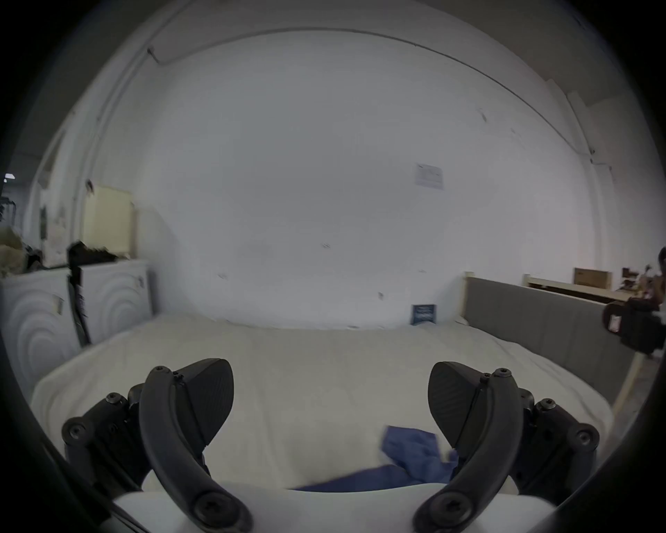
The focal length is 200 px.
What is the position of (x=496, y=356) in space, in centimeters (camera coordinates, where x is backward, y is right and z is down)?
(-59.5, 69.4, 37.9)

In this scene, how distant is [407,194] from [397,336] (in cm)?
85.6

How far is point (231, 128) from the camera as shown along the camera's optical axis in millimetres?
1037

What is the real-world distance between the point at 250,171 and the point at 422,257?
1218 mm

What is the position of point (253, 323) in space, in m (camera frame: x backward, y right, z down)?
(-1.145, -0.505, 0.355)

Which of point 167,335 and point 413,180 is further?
point 413,180

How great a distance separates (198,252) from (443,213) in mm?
1646

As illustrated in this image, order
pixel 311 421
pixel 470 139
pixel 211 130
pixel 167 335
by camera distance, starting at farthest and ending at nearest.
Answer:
1. pixel 470 139
2. pixel 211 130
3. pixel 167 335
4. pixel 311 421

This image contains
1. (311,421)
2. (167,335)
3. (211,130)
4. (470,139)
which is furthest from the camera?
(470,139)

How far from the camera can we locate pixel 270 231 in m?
1.12

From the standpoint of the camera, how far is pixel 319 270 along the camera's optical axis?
1.15 meters

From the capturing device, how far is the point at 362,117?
1081 mm

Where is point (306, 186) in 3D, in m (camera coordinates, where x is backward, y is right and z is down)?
(-1.107, -0.159, -0.484)

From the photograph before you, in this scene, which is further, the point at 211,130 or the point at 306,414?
the point at 211,130

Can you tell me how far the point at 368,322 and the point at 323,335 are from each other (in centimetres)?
33.5

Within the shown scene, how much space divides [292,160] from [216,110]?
0.83 m

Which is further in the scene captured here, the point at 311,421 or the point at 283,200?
the point at 283,200

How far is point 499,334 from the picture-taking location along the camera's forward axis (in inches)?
29.27

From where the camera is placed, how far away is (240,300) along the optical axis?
113.4cm

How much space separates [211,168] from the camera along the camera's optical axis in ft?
3.47

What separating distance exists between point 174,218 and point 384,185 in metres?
1.44

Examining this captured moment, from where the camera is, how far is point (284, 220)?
111.7 cm

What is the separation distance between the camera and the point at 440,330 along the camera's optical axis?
3.298ft
